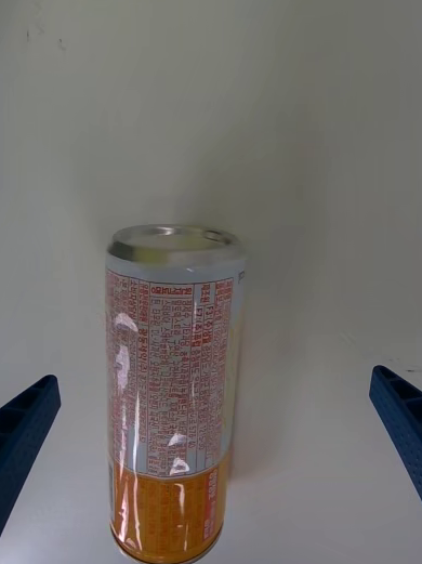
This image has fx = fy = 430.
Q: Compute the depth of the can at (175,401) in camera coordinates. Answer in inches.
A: 6.0 in.
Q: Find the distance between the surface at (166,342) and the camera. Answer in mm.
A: 145 mm.
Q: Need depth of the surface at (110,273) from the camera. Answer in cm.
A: 14.9 cm.
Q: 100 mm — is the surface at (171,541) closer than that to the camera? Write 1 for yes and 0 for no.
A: 0
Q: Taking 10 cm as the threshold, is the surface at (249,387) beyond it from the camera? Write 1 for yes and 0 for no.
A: 1
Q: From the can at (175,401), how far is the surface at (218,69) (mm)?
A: 126 mm.
